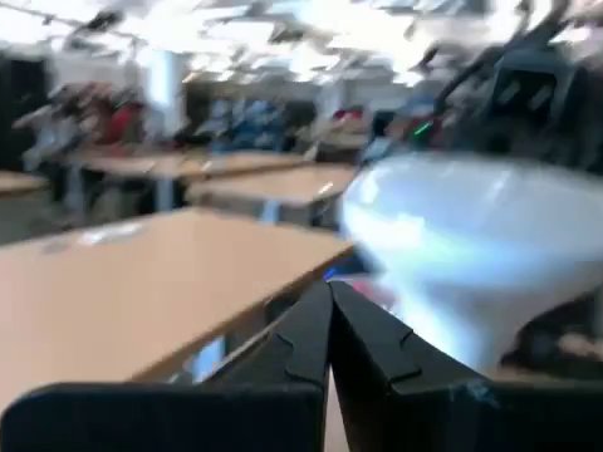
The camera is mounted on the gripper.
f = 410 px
depth margin the spot at pixel (284, 177) over the spot at pixel (302, 204) (m) ... 0.75
the spot at pixel (359, 84) z distance from camera (m) ... 5.63
nearer of the spot at pixel (259, 245) and the spot at pixel (297, 313) ... spot at pixel (297, 313)
the spot at pixel (74, 192) z distance from camera (m) ... 3.23
the spot at pixel (199, 242) to the spot at pixel (302, 204) straight line (m) ... 1.04
estimated depth of the spot at pixel (199, 242) (m) ... 1.22
